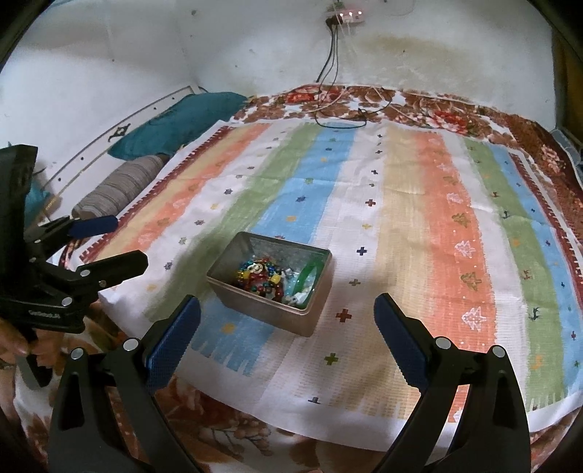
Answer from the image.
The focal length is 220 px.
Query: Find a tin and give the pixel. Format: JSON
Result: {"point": [262, 309]}
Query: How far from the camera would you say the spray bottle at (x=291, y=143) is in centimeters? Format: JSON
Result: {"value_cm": null}
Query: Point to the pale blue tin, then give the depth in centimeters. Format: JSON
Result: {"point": null, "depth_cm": null}
